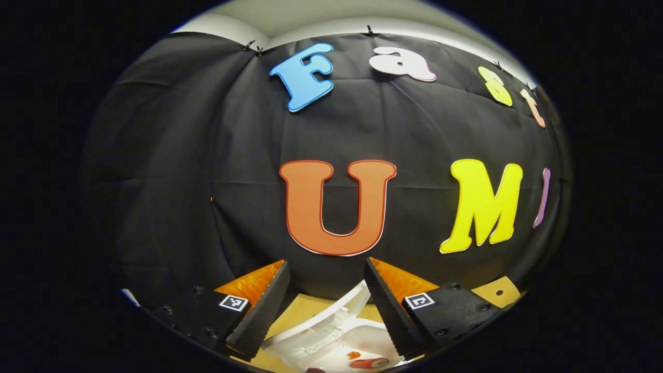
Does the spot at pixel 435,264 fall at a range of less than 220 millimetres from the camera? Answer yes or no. No
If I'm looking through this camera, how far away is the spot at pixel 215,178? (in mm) 423
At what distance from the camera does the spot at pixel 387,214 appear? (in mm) 378
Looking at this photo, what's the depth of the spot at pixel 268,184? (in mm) 422
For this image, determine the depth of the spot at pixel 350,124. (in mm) 400
